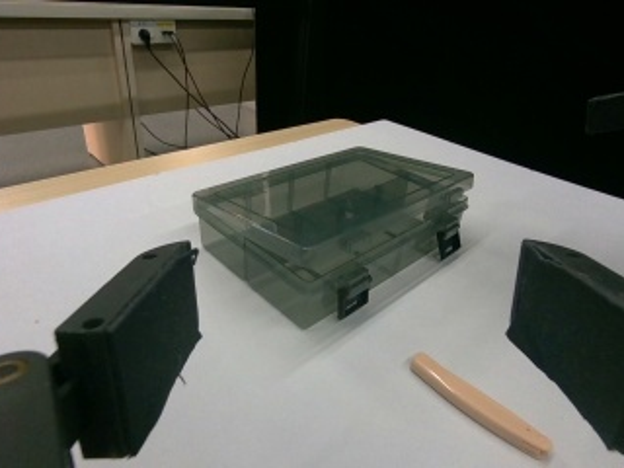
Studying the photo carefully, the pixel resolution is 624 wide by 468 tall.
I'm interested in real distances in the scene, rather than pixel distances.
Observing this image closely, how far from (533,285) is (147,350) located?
0.265ft

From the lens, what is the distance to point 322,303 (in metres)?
0.27

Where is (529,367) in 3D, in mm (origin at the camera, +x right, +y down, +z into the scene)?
(136, 84, 260)

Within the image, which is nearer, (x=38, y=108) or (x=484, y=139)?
(x=484, y=139)

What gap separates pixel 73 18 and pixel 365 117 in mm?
971

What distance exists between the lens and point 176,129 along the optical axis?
2291 mm

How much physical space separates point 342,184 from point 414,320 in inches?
7.46

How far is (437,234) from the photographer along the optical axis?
1.120ft

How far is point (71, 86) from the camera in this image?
1.42 metres

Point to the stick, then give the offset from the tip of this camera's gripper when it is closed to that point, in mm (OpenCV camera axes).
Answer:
(482, 404), offset (80, 84, 112)

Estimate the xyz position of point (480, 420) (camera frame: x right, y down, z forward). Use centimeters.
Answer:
(9.0, 9.9, 22.2)

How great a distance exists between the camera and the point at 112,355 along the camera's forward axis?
6.6 centimetres

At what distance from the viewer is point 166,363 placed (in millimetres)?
84

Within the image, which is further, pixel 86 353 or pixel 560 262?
pixel 560 262

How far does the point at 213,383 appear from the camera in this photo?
0.23 metres

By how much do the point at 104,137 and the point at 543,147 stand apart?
65.15 inches

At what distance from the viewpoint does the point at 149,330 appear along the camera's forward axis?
7.7 centimetres

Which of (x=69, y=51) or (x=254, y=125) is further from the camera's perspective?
(x=254, y=125)
